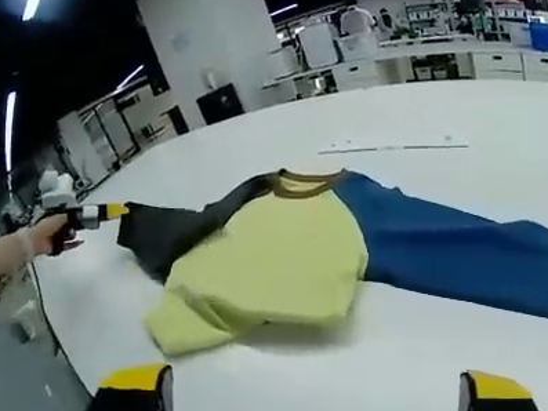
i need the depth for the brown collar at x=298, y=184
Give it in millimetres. 477 millimetres
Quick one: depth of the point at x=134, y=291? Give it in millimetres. 404 millimetres
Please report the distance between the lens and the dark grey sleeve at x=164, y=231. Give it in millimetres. 449 millimetres
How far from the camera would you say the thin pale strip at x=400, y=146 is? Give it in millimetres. 481 millimetres
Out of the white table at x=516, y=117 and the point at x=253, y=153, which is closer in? The white table at x=516, y=117
